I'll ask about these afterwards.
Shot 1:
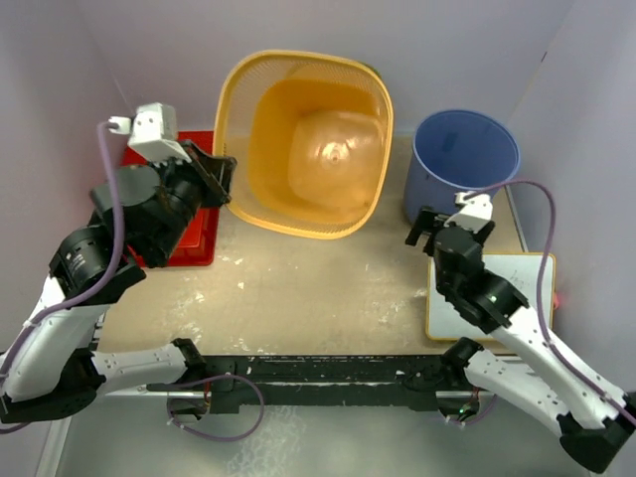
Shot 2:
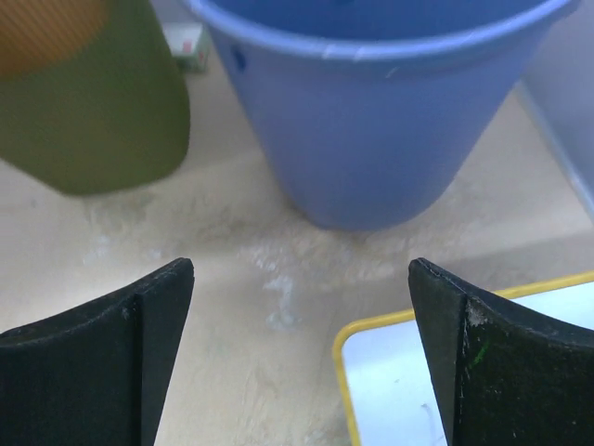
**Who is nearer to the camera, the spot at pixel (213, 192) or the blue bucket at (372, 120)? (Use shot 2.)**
blue bucket at (372, 120)

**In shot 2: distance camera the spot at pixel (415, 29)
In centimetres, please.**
35.9

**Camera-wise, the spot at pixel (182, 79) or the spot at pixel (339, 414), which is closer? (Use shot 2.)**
spot at pixel (339, 414)

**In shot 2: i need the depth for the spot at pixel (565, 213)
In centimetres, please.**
39.9

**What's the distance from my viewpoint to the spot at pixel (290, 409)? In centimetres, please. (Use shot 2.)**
34.8

